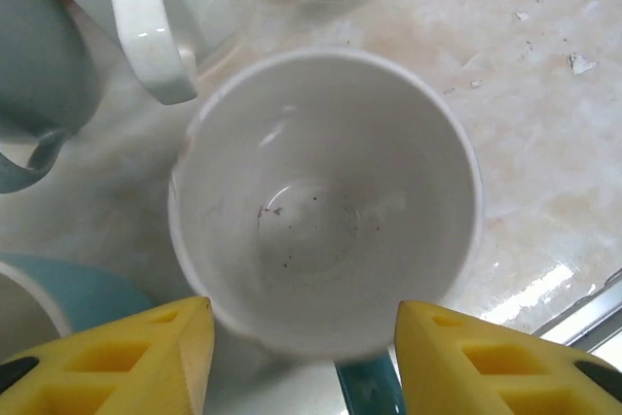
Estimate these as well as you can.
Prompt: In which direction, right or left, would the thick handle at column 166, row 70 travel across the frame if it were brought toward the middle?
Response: right

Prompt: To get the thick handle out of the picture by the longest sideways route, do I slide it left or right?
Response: right

